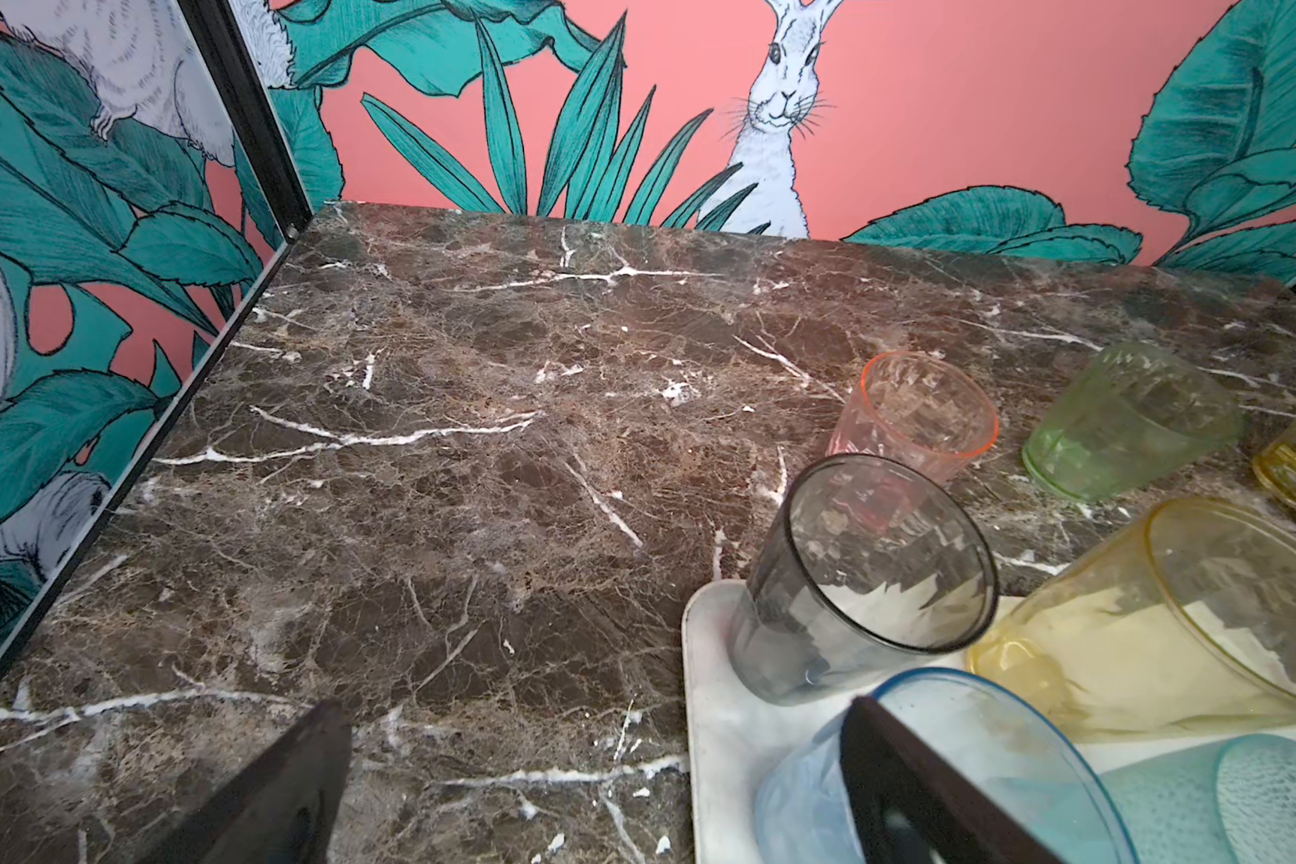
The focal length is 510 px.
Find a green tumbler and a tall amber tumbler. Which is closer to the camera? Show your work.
Green tumbler: at (1123, 408), depth ≈ 33.1 cm
Tall amber tumbler: at (1173, 637), depth ≈ 20.0 cm
Compare the depths: 20.0 < 33.1
Closer: tall amber tumbler
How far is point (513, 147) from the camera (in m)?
0.55
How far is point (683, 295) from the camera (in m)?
0.52
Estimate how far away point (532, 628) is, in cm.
32.1
